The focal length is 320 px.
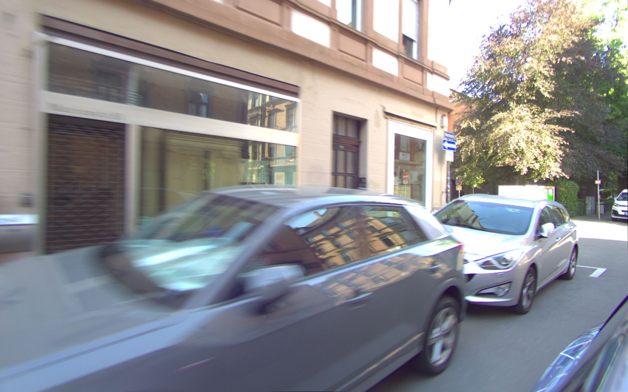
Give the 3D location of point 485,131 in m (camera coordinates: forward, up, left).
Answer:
(23.99, 4.31, -12.95)

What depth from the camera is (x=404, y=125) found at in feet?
28.8

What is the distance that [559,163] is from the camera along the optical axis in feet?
66.3

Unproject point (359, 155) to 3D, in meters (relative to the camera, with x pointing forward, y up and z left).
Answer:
(7.98, 0.88, -1.23)

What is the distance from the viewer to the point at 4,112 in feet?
12.3

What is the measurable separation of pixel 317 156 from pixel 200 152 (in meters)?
2.39

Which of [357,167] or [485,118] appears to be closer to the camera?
[357,167]

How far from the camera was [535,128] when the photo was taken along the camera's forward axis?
2072 cm

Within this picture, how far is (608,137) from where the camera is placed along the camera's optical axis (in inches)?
847

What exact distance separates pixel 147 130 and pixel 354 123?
15.8ft

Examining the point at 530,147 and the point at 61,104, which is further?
the point at 530,147

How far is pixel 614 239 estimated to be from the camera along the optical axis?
10794 millimetres

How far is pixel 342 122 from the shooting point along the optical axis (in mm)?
7744

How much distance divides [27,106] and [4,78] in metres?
0.34

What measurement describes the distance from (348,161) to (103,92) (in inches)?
218

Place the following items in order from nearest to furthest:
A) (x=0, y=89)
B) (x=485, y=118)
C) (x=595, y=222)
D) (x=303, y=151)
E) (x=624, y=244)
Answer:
(x=0, y=89), (x=303, y=151), (x=624, y=244), (x=595, y=222), (x=485, y=118)

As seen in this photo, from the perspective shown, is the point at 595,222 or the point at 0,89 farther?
the point at 595,222

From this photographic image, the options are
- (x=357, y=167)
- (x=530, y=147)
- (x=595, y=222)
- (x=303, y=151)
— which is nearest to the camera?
(x=303, y=151)

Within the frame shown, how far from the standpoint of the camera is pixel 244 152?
6555 mm

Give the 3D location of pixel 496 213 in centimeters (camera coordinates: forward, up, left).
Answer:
(690, -43, -396)

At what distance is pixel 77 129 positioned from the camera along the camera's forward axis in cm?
420

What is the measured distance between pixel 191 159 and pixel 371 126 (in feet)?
14.3

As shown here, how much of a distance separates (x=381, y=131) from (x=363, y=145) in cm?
64
